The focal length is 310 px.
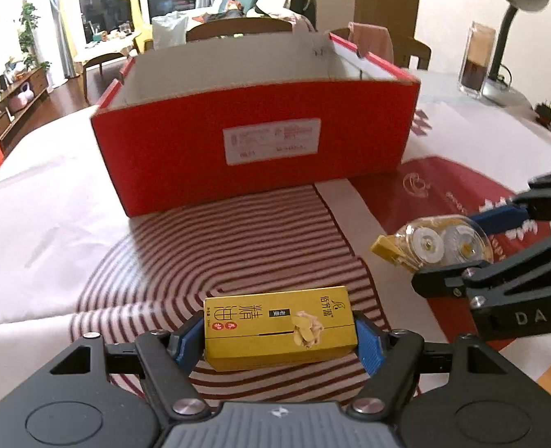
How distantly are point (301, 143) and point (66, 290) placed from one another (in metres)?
0.232

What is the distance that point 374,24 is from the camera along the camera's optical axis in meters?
1.868

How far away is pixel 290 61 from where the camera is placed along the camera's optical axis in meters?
0.391

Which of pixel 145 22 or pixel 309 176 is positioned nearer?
pixel 309 176

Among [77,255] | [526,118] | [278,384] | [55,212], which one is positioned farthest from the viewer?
[526,118]

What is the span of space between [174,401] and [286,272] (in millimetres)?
163

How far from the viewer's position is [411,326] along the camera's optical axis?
0.610 feet

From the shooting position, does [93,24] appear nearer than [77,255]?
No

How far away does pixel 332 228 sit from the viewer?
25.0cm

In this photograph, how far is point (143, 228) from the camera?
9.94 inches

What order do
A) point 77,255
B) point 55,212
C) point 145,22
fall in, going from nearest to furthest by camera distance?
point 77,255 → point 55,212 → point 145,22

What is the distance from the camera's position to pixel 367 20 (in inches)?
72.27

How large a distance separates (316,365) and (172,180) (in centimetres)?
18.2

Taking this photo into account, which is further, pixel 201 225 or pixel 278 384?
pixel 201 225

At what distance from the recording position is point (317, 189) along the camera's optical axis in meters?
0.288

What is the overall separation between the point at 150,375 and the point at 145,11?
16.485 feet

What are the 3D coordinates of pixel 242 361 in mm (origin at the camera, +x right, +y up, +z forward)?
(-14, -59, 122)

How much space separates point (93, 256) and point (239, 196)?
5.64 inches

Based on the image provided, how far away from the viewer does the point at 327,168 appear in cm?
28.3

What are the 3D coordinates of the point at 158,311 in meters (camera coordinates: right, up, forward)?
(-0.080, -0.059, 0.191)

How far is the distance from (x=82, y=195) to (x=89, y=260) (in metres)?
0.107

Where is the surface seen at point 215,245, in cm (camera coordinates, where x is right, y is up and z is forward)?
(-4.7, -1.6, 23.8)

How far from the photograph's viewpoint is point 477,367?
7.3 centimetres
